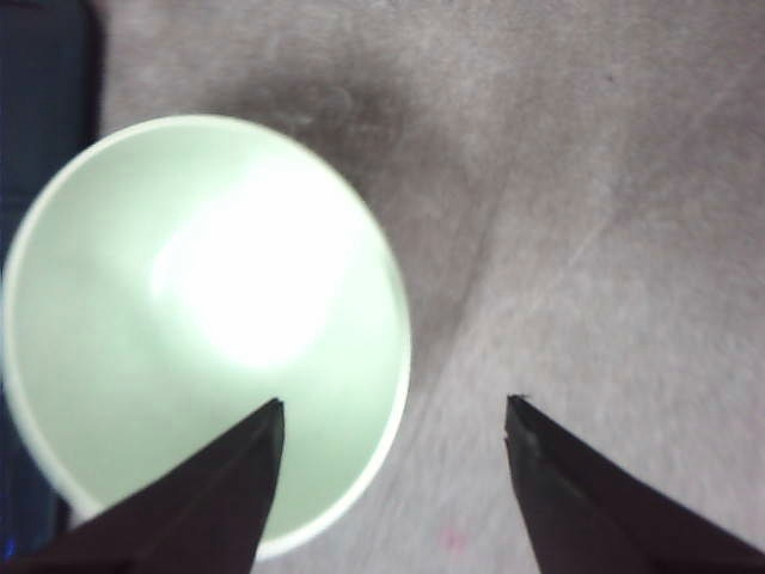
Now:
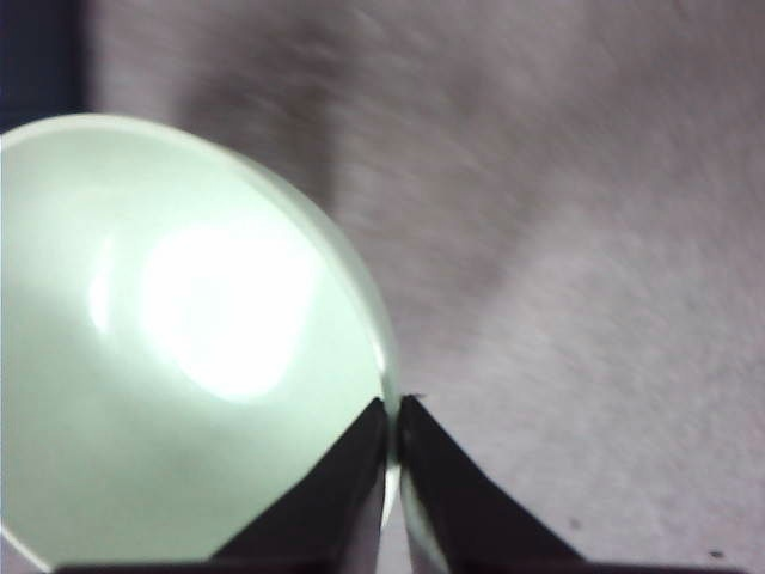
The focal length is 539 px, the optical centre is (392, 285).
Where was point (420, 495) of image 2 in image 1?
on the gripper
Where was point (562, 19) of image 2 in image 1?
[503, 84]
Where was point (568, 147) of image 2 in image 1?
[516, 194]
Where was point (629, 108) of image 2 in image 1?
[567, 158]
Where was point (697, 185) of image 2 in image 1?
[635, 225]
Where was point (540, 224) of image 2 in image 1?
[496, 264]
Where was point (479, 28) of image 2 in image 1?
[432, 93]
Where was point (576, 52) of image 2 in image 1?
[517, 111]
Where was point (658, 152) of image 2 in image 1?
[596, 196]
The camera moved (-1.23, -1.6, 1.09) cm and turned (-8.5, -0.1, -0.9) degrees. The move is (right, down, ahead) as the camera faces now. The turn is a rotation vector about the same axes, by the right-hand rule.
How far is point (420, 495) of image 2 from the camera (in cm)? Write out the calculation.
Same point in image 1: it moves with the camera, so can't triangulate
Depth by eye ≈ 8.9 cm
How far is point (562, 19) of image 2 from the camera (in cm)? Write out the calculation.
Same point in image 1: (503, 84)
Lens distortion: small
Without the rotation = (503, 84) rotated by (8.5, 0.1, 0.9) degrees = (516, -11)
Disparity in x = 516 - 562 = -46 px
Pixels from centre = 516 - 392 = 124 px
Depth = (focal length * move right - pixels from centre * move ahead) / disparity = (539 * (-1.23) - 124 * 1.09) / (-46) = (-662.97 - 135.16) / (-46) = -798.13 / (-46) = 17.4 cm
